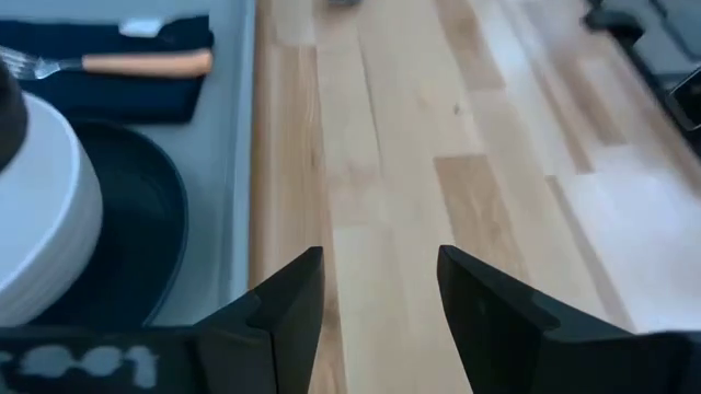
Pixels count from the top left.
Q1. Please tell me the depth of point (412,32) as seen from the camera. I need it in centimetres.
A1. 37.5cm.

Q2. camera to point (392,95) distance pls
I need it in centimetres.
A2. 32.7cm.

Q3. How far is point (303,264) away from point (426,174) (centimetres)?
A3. 21.2cm.

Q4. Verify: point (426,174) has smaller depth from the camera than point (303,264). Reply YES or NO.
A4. NO.

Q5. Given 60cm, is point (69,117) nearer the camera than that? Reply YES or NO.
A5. YES.

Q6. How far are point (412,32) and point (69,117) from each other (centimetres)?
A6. 32.7cm.

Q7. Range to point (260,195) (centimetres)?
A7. 26.9cm.

